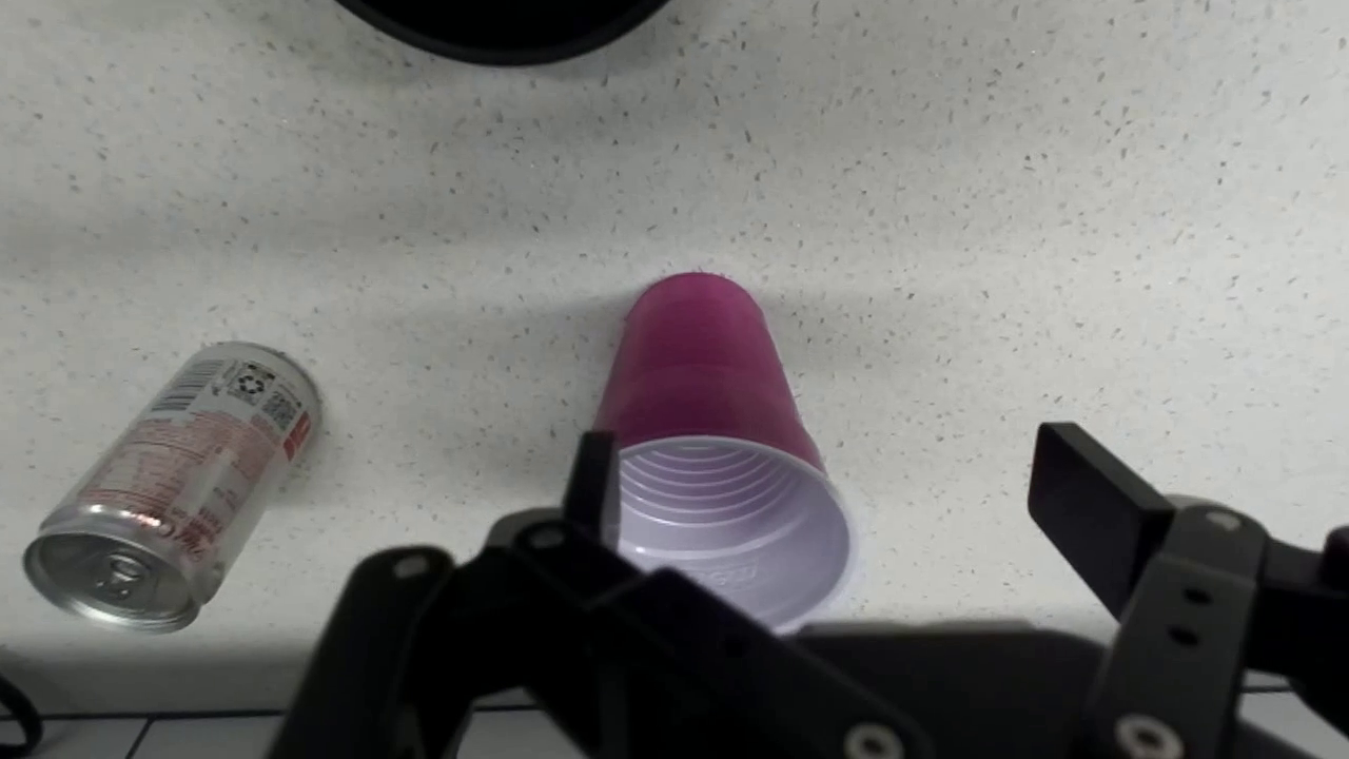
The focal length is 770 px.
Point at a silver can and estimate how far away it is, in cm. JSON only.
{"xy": [173, 484], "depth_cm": 26.1}
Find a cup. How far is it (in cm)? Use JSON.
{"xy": [702, 365], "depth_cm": 23.7}
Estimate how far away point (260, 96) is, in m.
0.263
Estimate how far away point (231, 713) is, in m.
0.493
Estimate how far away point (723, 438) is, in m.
0.200
